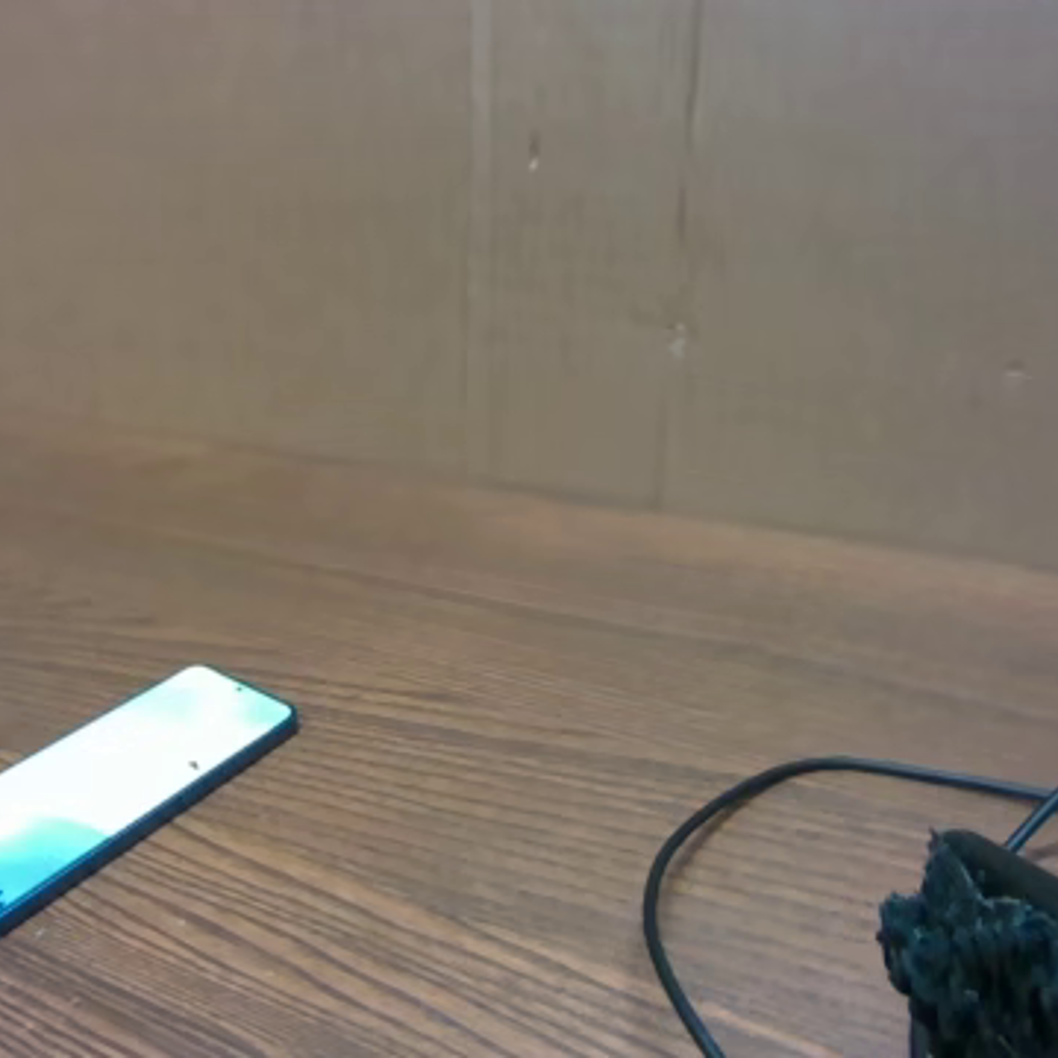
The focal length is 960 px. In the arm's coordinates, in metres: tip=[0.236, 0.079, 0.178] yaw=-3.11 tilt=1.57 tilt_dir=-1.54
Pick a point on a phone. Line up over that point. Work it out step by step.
Phone: pixel (124, 774)
Spot straight below the gripper: below the picture
Offset right in the picture ≈ -0.143 m
Offset up in the picture ≈ 0.245 m
Picture right, in the arm's axes = (cos(yaw), sin(yaw)) = (cos(-3.11), sin(-3.11)) = (-1.000, -0.032)
Picture up, in the arm's axes = (-sin(yaw), cos(yaw)) = (0.032, -1.000)
Move = offset right × picture right + offset up × picture up = -0.143 × (-1.000, -0.032) + 0.245 × (0.032, -1.000) = (0.151, -0.240) m
Target = tip + move = (0.236, 0.079) + (0.151, -0.240) = (0.387, -0.161) m
Length of the move = √(0.151² + (-0.240)²) = 0.284 m
Already lined up (within 0.02 m)? 0.284 ≥ 0.02, so no
